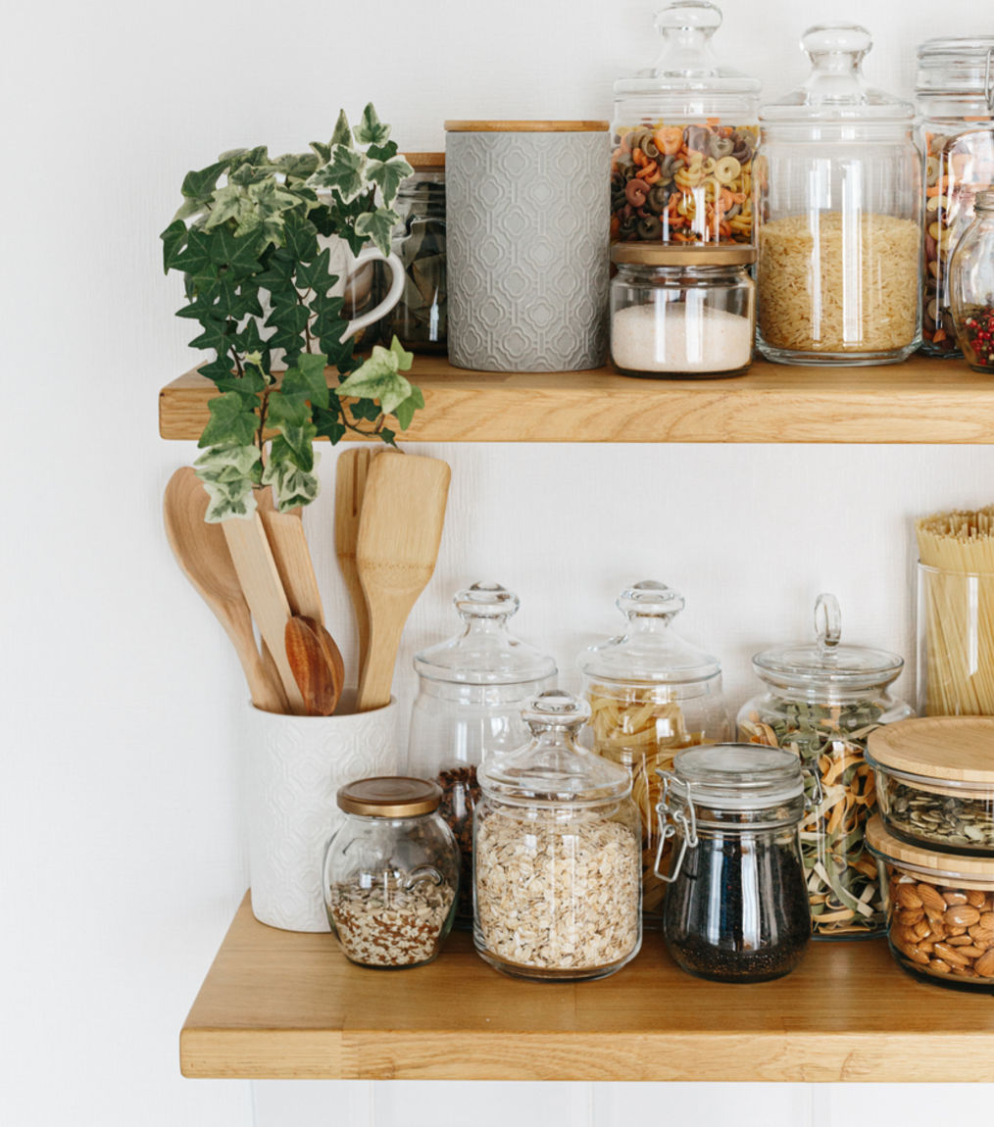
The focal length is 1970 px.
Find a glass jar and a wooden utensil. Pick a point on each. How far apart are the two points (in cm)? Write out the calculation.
Glass jar: pixel (652, 706), depth: about 128.3 cm
Wooden utensil: pixel (396, 556), depth: about 128.5 cm
Gap in the image plane: about 19.3 cm
Depth gap = 128.5 - 128.3 = 0.2 cm
Straight-line distance = sqrt(gap in the image plane^2 + depth gap^2) = sqrt(19.3^2 + 0.2^2) = 19.3 cm
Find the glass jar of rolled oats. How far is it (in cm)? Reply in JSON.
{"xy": [557, 855], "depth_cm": 119.4}
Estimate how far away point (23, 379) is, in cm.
134.4
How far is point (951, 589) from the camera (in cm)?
129.0
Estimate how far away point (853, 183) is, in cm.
120.4
